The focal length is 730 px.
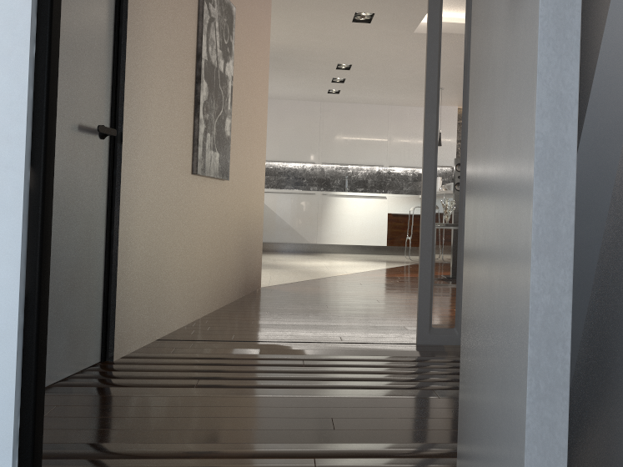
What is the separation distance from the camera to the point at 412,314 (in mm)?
4915

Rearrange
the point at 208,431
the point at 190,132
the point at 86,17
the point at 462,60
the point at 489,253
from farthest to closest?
the point at 190,132 → the point at 462,60 → the point at 86,17 → the point at 208,431 → the point at 489,253

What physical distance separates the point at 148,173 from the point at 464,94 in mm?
1646

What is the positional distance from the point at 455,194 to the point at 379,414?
164cm

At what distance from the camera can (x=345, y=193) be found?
38.9 feet

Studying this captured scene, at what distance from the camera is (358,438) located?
86.7 inches

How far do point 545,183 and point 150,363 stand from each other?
275 centimetres

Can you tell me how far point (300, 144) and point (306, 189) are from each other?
811mm

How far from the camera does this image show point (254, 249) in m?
6.06

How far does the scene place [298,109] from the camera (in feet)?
39.8

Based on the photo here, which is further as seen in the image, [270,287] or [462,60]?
[270,287]

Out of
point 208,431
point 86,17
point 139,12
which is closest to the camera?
point 208,431

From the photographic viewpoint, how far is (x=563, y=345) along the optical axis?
0.68 meters

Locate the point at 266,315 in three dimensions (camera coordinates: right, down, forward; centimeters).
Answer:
(-28, 52, 471)

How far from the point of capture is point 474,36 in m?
1.49

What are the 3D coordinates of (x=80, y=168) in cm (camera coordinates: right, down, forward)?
(-89, -26, 293)

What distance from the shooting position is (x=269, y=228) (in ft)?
38.8

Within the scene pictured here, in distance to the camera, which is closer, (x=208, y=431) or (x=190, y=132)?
(x=208, y=431)

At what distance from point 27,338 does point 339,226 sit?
1035cm

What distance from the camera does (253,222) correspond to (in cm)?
597

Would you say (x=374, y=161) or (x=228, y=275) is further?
(x=374, y=161)

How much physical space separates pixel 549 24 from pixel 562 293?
0.26 meters

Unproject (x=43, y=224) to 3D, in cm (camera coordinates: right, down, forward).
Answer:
(-55, -2, 157)
